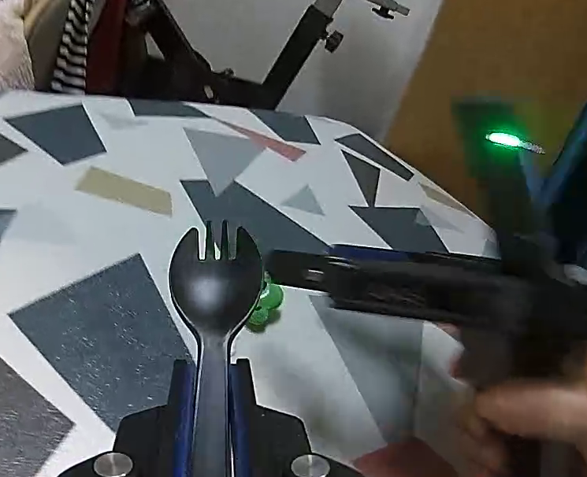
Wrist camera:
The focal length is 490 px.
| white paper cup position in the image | can't see any white paper cup |
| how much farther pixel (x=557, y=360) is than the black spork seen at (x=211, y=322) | 7.3 cm |
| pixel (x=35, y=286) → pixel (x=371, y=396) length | 23.0 cm |
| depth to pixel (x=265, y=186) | 50.2 cm |
